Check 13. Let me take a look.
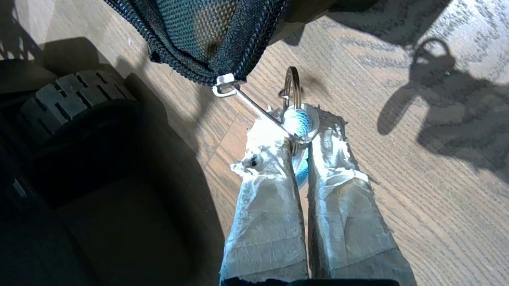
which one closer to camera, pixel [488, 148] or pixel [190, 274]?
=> Pixel [488, 148].
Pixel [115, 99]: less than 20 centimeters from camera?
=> No.
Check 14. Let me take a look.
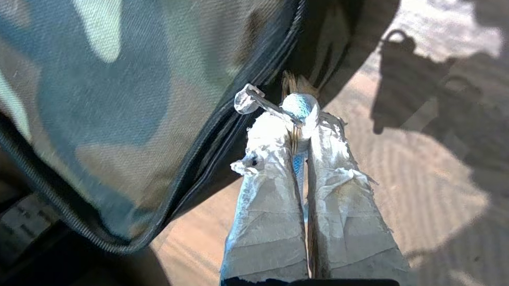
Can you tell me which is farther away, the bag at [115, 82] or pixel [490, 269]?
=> Pixel [490, 269].
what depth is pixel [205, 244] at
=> 48.6 centimeters.
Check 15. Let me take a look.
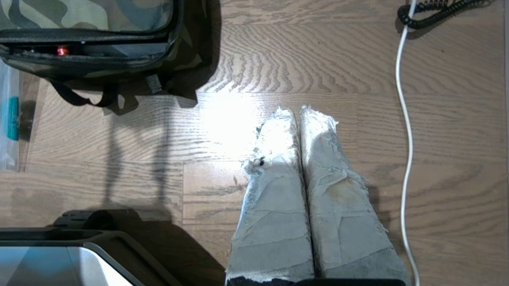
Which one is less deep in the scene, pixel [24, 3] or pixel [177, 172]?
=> Pixel [24, 3].
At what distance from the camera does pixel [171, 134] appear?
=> 66.1 centimeters.
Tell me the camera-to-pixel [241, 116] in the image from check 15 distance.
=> 65.4 centimeters.
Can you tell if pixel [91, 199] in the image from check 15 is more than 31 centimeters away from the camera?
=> Yes.
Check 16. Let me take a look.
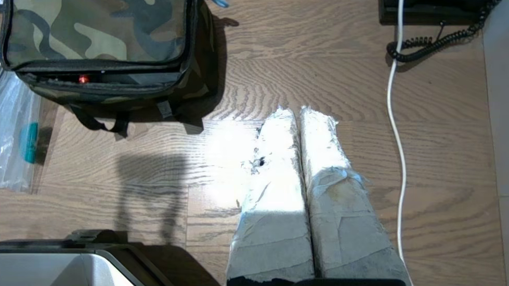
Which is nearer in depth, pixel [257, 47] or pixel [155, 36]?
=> Pixel [155, 36].
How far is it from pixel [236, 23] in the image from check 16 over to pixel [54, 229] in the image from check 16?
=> 57.8 centimeters.
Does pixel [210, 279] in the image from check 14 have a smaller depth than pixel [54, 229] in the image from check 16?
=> Yes.
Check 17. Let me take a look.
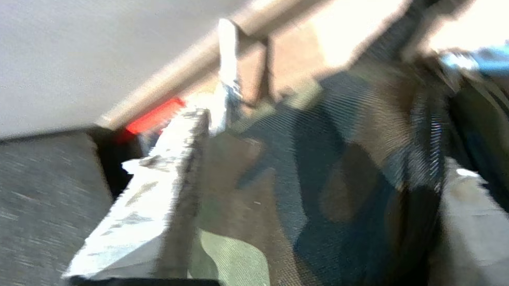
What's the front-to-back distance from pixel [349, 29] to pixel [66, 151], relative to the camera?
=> 16.9 centimeters.
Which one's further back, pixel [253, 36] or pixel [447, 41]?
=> Pixel [253, 36].
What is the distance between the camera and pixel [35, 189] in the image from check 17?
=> 52.0 centimeters.
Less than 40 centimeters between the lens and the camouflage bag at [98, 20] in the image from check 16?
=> No.
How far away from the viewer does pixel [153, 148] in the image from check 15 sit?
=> 66.3 centimeters.
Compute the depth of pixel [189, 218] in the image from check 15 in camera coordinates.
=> 65.3 centimeters.
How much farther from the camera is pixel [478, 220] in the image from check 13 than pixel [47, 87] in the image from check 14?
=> 6.5 centimeters.
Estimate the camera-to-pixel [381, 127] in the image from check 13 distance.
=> 27.8 centimeters.
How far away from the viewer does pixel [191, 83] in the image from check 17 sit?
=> 56.4 centimeters.
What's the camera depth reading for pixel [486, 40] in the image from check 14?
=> 24.2 centimeters.
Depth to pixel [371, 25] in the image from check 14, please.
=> 27.3 centimeters.
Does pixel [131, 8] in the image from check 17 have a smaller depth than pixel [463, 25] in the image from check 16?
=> Yes.
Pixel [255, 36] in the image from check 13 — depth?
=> 10.4 centimeters.
